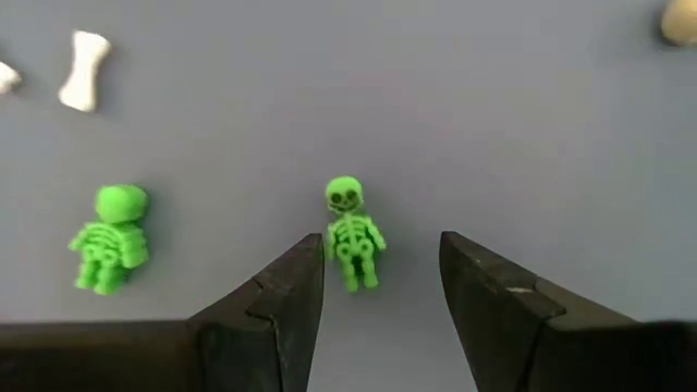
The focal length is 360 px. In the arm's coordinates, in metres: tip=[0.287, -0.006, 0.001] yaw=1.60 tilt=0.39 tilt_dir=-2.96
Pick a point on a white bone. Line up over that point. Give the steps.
White bone: at (83, 55)
Where the gripper would land: (381, 254)
Error right in the picture ≈ -0.095 m
Error up in the picture ≈ 0.063 m
Picture right, in the arm's axes = (cos(yaw), sin(yaw)) = (cos(1.60), sin(1.60)) = (-0.029, 1.000)
Picture up, in the arm's axes = (-sin(yaw), cos(yaw)) = (-1.000, -0.029)
Move = error right * picture right + error up * picture up = -0.095 * (-0.029, 1.000) + 0.063 * (-1.000, -0.029) = (-0.060, -0.097) m
New position = tip + move = (0.287, -0.006) + (-0.060, -0.097) = (0.227, -0.103) m
Distance to move = sqrt((-0.060)^2 + (-0.097)^2) = 0.114 m
Lined up already (within 0.02 m)? 0.114 >= 0.02, so no
